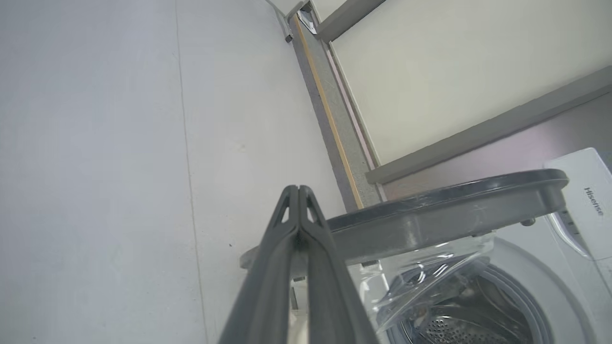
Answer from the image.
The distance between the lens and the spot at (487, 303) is 0.475 m.
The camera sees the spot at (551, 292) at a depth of 0.411 m.
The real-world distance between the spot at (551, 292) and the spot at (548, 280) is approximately 0.023 m.
